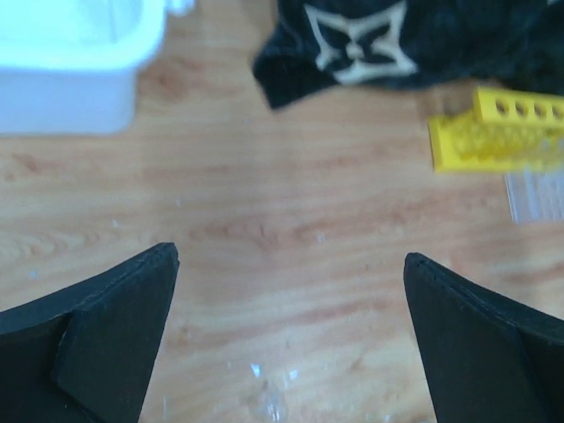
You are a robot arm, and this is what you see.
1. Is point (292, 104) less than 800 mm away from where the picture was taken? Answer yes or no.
Yes.
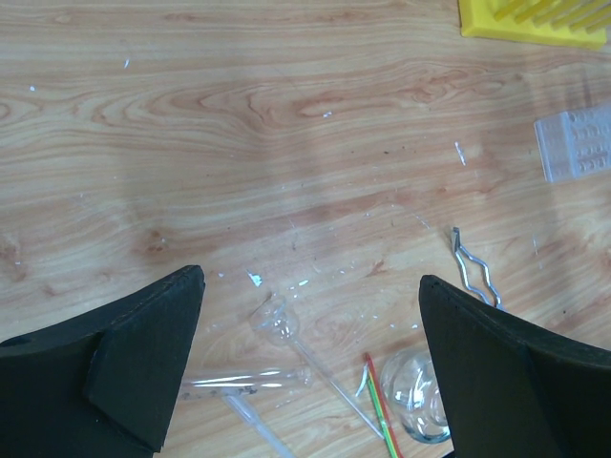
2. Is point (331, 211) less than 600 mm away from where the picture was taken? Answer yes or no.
Yes.
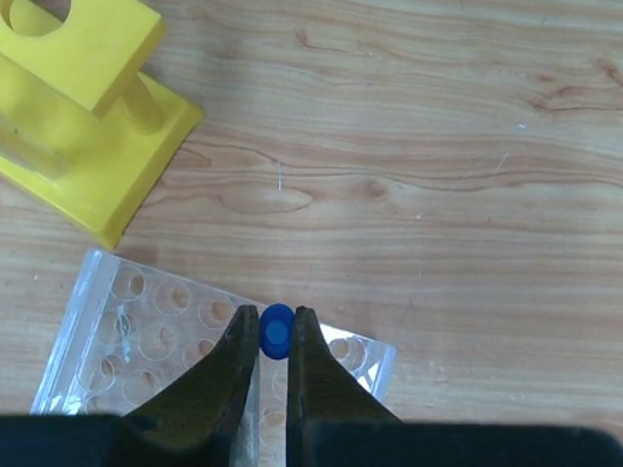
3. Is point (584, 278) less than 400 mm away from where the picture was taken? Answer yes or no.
Yes.
